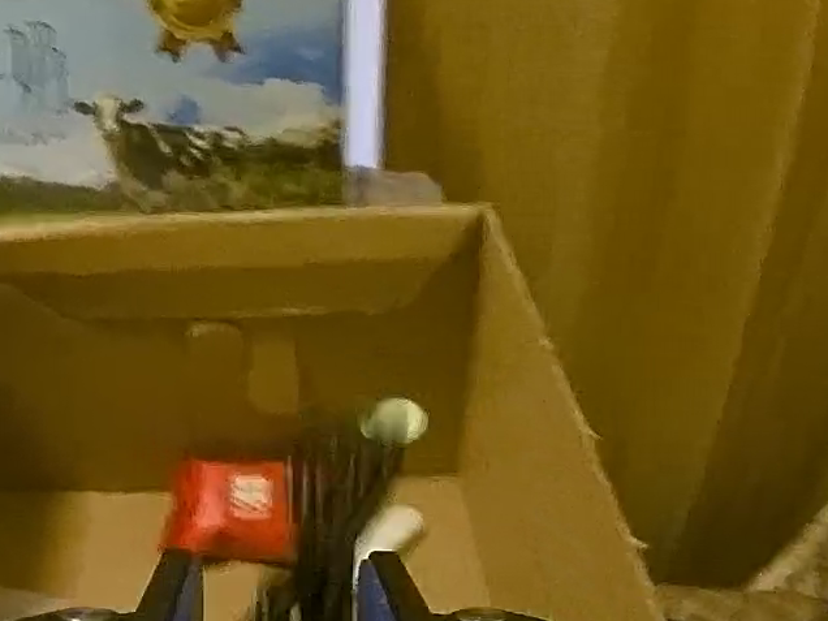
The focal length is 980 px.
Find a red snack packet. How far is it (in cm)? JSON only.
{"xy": [228, 507], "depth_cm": 36.9}
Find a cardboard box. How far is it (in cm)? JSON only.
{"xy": [11, 406], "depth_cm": 37.7}
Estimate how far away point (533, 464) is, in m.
0.287
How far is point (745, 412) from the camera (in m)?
0.765
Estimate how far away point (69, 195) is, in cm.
51.2
